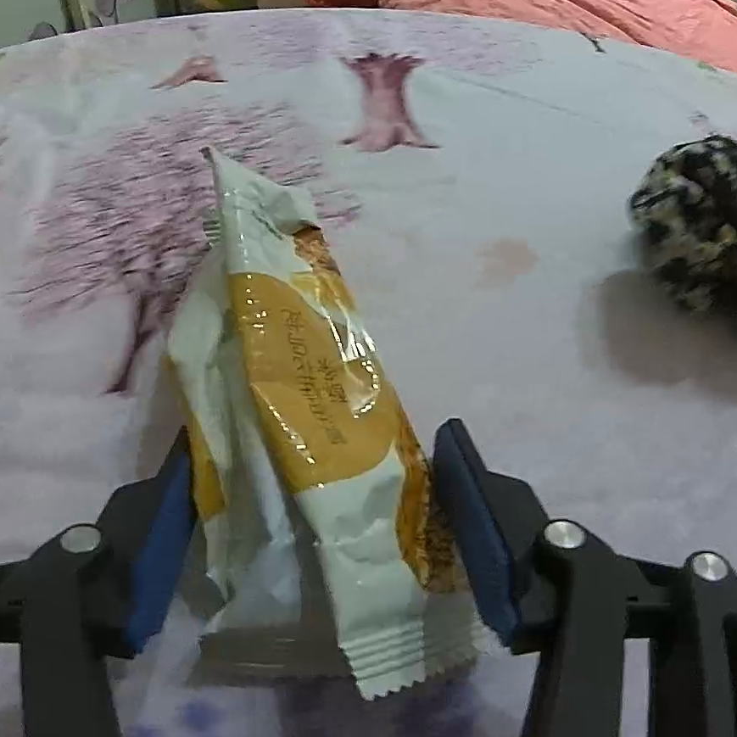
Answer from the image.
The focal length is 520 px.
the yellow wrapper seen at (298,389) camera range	10.7 cm
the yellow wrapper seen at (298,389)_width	4.5 cm
